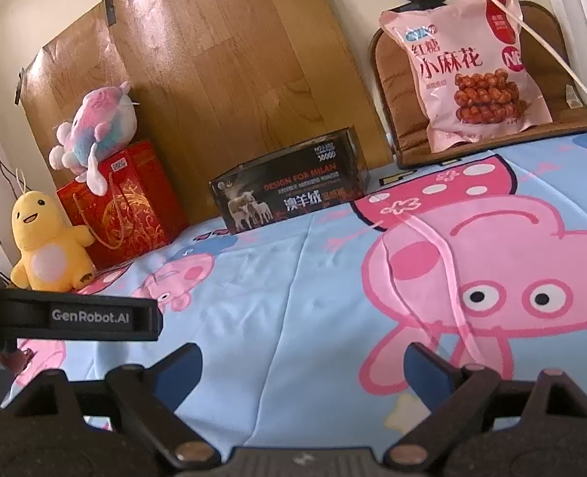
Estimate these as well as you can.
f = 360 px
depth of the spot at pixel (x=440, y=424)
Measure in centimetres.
6.0 cm from the camera.
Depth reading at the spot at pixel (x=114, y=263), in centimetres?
Close to 65.6 cm.
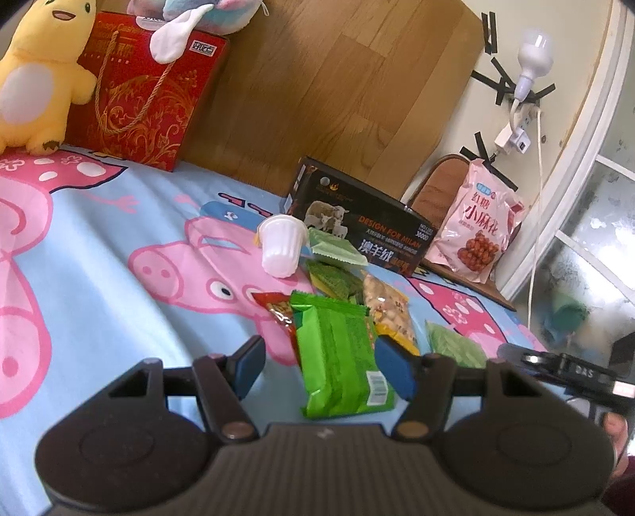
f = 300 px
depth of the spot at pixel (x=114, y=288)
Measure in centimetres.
13.8 cm from the camera.
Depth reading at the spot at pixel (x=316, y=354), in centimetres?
Close to 16.1 cm.
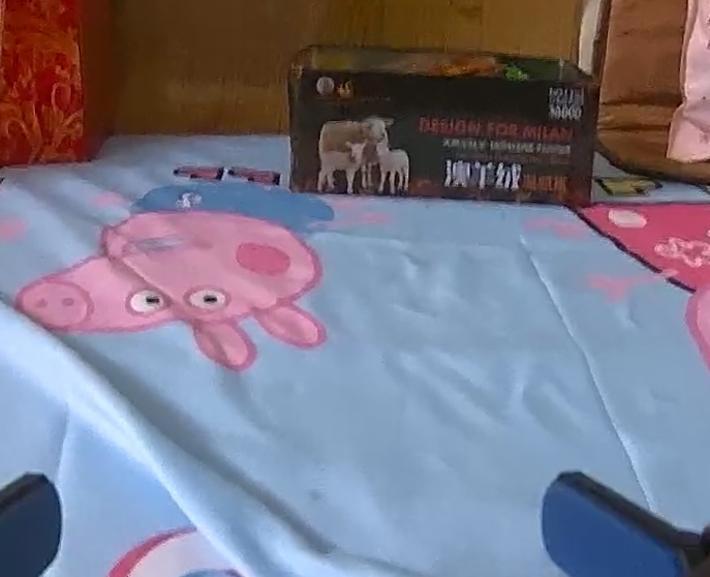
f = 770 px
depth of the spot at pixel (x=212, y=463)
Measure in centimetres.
26.7 cm from the camera.
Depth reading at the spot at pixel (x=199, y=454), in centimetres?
Close to 27.0 cm.
